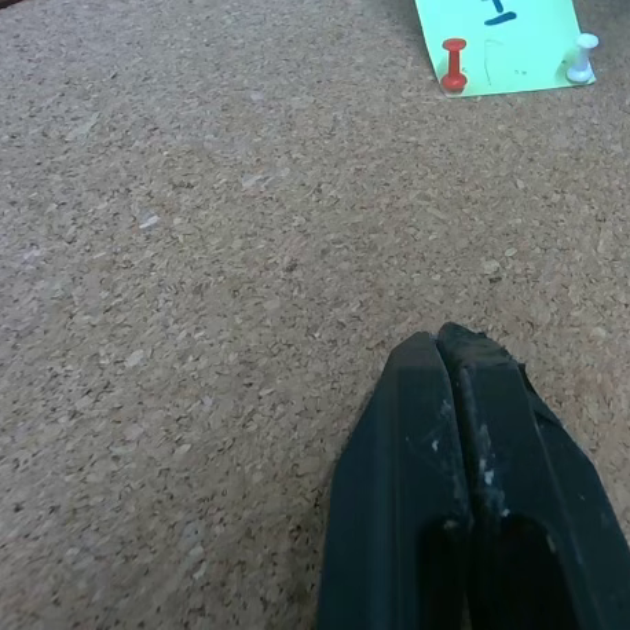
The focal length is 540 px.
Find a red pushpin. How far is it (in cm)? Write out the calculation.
Pixel: (454, 63)
Edge pixels: (454, 39), (454, 92)
Apparent size = 92 - 39 = 53 px
Real size ≈ 1.5 cm
Depth = focal length × real size / apparent size = 540 × 1.5 / 53 = 15.3 cm
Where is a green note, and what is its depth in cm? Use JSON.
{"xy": [495, 28], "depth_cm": 17.6}
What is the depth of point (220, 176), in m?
0.132
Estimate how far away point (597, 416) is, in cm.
10.1
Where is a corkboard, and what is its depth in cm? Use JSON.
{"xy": [205, 286], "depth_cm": 11.2}
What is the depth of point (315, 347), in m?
0.106
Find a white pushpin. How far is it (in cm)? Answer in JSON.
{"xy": [582, 59], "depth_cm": 16.5}
